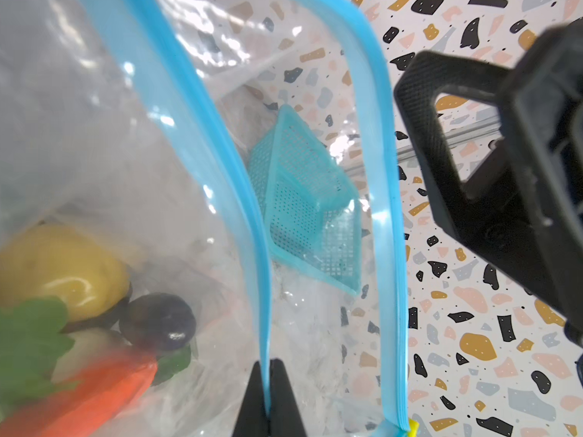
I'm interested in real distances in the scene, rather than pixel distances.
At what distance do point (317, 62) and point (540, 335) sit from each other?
2.355ft

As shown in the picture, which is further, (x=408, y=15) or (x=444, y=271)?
(x=444, y=271)

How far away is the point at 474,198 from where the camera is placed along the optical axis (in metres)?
0.125

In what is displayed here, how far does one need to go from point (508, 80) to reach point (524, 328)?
2.512 ft

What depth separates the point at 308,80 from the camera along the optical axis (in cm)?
58.8

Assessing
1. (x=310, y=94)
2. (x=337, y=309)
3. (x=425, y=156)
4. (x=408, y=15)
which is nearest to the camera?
(x=425, y=156)

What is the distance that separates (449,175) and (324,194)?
1.969ft

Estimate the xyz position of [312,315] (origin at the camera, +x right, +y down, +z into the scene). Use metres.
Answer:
(0.049, 0.222, 0.630)

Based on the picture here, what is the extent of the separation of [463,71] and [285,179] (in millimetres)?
529

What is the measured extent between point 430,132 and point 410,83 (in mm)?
19

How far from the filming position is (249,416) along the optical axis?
0.066 metres

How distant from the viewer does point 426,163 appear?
112 mm

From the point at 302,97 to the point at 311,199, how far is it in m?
0.237

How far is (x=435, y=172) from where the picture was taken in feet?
0.375

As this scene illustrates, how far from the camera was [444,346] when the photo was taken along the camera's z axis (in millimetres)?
676

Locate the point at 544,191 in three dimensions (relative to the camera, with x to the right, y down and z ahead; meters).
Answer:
(0.059, -0.006, 0.068)

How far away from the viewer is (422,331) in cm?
70.7

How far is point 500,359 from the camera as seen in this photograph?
622 mm

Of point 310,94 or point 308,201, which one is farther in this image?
point 308,201

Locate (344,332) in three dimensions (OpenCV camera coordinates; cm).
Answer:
(15.8, 33.1, 80.2)

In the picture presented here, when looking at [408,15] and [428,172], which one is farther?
[408,15]

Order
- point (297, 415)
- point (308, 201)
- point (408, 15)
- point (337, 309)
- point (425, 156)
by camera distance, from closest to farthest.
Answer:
point (297, 415) < point (425, 156) < point (408, 15) < point (308, 201) < point (337, 309)

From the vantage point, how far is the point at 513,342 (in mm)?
619
